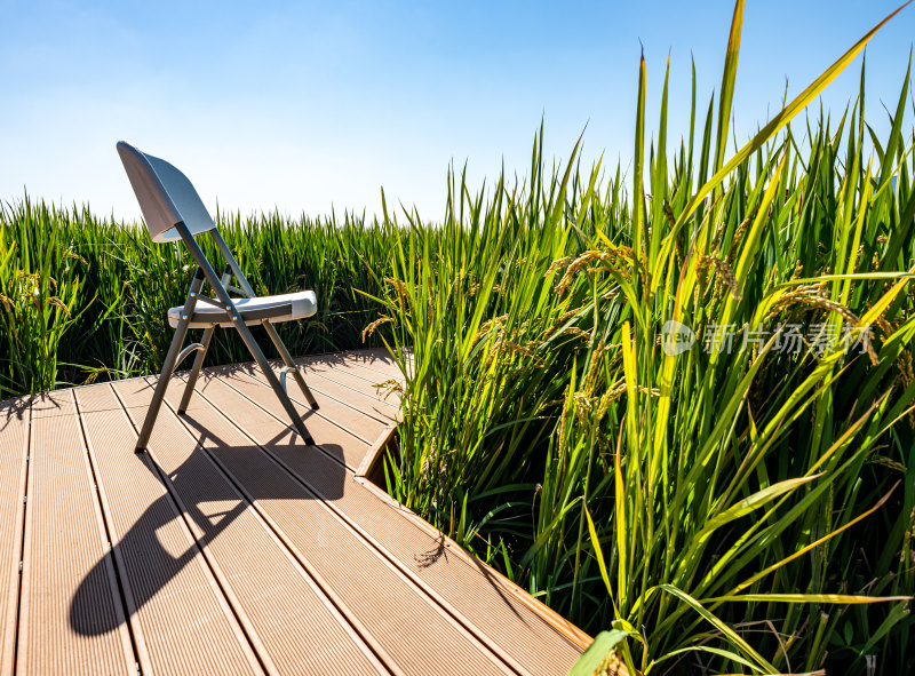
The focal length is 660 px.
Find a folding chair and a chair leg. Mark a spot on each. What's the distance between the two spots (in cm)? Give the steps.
Folding chair: pixel (205, 310), depth ≈ 176.1 cm
Chair leg: pixel (244, 329), depth ≈ 166.4 cm
Offset across the image ≈ 14.6 cm
Depth offset = 176.1 - 166.4 = 9.7 cm
Straight-line distance = √(offset across the image² + depth offset²) = √(14.6² + 9.7²) = 17.5 cm
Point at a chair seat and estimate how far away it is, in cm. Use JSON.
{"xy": [251, 310], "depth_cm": 174.7}
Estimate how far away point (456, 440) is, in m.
1.27
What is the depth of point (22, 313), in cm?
223.8
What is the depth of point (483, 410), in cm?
123.9
